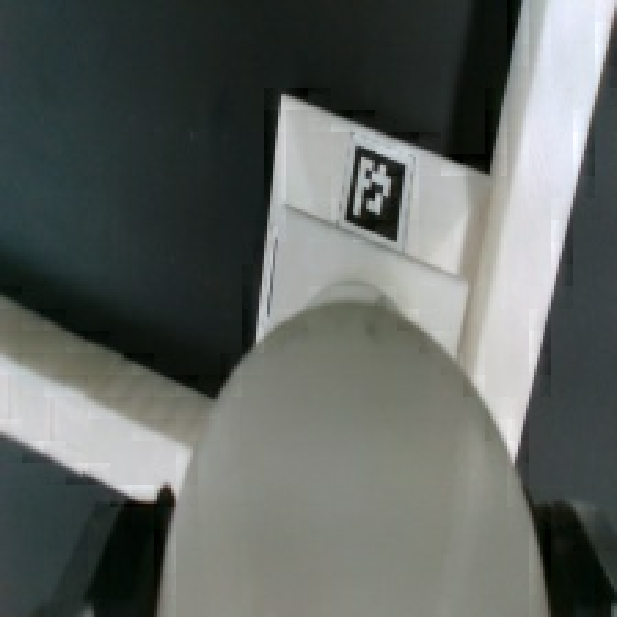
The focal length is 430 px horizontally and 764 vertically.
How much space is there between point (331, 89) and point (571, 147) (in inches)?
3.53

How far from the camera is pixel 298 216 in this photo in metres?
0.133

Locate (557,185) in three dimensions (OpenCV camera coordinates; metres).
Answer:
(0.081, -0.022, 0.144)

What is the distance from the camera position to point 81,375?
198 millimetres

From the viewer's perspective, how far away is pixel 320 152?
17.9 cm

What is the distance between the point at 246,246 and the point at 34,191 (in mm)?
106

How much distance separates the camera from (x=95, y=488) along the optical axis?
0.232 m

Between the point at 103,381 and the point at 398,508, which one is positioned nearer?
the point at 398,508

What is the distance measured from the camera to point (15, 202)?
0.701 feet

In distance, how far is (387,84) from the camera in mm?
180

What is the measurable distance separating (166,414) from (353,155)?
105 millimetres

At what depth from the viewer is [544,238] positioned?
148 millimetres

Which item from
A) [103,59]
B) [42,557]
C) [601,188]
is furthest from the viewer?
[42,557]

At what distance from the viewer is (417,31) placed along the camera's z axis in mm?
175

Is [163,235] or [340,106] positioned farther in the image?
[163,235]

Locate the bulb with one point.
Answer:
[345, 455]

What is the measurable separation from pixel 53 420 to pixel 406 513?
17.9cm

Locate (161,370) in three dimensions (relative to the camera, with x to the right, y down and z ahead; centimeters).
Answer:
(-7.5, 1.9, 21.5)
